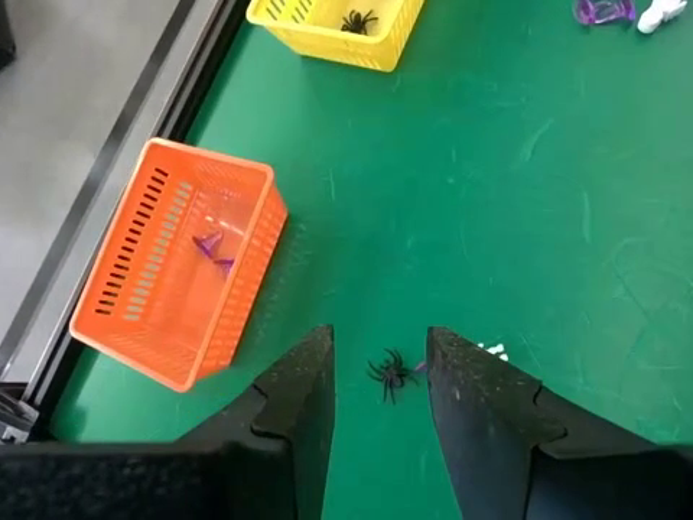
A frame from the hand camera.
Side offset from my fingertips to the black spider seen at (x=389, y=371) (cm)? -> right by 2.2
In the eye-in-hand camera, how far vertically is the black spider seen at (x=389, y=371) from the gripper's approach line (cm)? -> down by 11.3
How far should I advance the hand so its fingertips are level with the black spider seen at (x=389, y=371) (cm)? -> 16.4
